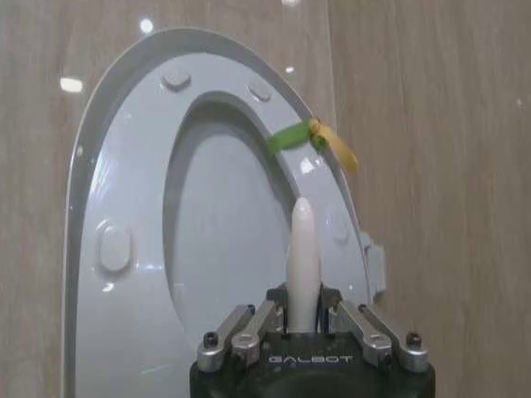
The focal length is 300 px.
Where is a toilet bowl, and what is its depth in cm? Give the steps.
Pixel: (181, 199)
Opposite edges: (66, 225), (357, 228)
Size in pixels = √((357 − 66)² + (228 − 225)²) = 291 px
Physical size ≈ 37.6 cm
Depth = focal length × physical size ÷ size in pixels = 300 × 37.6 ÷ 291 = 38.8 cm
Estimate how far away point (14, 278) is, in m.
0.538
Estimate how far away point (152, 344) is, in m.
0.313
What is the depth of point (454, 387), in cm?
64.9
